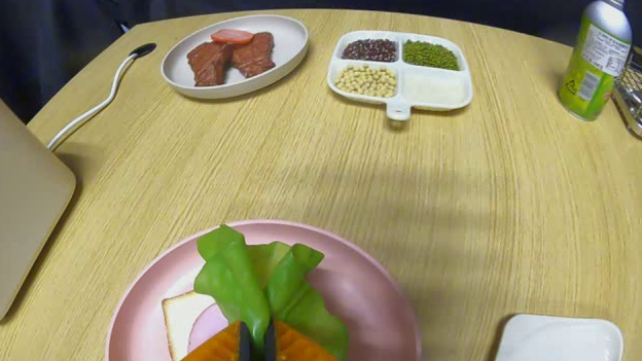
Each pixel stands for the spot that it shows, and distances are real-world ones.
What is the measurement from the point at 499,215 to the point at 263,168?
8.48 inches

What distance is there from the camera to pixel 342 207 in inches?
10.80

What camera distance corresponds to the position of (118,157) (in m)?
0.343

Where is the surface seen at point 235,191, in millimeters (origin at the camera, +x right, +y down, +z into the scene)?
(-77, 12, 296)

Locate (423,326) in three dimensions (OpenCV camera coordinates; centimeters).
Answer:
(7.5, 11.2, 20.5)

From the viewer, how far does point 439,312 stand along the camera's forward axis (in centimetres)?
21.0

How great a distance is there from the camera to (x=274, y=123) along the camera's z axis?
1.144 ft

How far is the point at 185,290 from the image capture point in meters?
0.220

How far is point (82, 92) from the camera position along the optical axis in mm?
466

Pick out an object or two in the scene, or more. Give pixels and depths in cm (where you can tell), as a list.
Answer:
- pink plate (379, 310): 19.5 cm
- green bottle (595, 52)
- white plate (276, 68): 35.9 cm
- leafy greens (265, 285): 15.3 cm

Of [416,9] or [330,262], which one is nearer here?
[330,262]

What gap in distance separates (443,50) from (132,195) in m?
0.416

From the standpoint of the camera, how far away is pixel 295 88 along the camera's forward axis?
1.263 ft

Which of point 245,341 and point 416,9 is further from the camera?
point 416,9

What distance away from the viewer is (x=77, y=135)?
0.382 metres

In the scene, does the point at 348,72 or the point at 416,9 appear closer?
the point at 348,72

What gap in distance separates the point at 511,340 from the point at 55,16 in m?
1.158

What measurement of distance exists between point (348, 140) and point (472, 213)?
0.456ft
